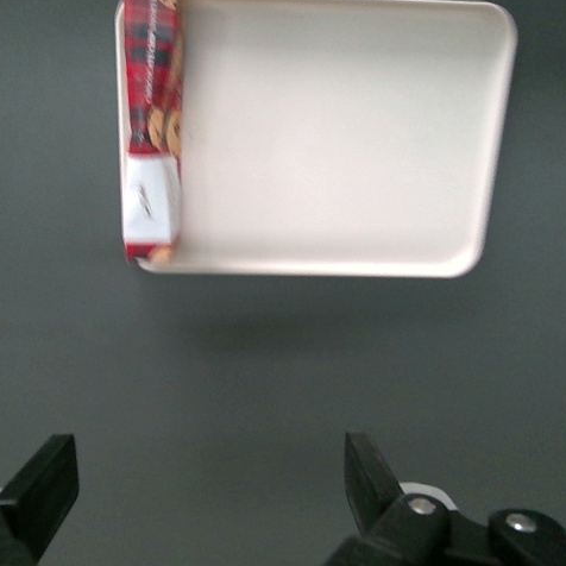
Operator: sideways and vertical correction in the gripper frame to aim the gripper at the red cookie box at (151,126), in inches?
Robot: left 2.6 in, then up 6.0 in
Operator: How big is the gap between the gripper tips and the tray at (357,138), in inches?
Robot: 14.9 in
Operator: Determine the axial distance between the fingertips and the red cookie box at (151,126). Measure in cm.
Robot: 28.0 cm
